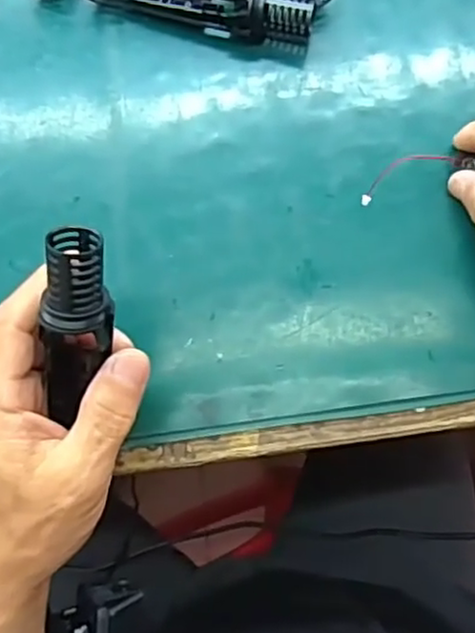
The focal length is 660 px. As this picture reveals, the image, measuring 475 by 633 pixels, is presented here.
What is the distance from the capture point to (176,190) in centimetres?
39.1

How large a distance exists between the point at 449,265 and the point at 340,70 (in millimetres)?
141

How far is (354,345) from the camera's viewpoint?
1.211 feet

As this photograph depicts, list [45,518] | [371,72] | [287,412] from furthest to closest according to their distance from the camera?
[371,72]
[287,412]
[45,518]

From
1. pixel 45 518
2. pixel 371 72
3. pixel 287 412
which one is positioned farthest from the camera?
pixel 371 72

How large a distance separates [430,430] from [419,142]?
17.0cm

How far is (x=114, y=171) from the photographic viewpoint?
0.40 metres

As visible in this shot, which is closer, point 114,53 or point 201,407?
point 201,407

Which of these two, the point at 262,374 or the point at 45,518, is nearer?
the point at 45,518

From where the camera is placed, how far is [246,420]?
14.33 inches

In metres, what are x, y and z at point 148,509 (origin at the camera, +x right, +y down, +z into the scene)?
(-0.137, 0.298, 1.065)

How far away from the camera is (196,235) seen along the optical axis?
385mm

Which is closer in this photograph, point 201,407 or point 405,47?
point 201,407

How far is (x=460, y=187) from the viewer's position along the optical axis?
1.219ft

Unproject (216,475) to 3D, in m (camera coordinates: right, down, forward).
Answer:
(-0.031, 0.252, 1.083)

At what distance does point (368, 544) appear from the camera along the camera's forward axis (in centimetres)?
56.5

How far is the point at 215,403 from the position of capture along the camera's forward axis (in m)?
0.37

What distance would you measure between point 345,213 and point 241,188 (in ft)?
0.21

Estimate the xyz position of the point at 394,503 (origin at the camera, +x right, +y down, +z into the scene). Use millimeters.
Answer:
(139, 165, 593)

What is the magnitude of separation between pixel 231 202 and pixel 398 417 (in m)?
0.15

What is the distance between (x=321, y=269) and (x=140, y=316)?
10.7cm

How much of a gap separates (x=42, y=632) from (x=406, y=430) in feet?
0.67

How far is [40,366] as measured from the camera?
311 mm
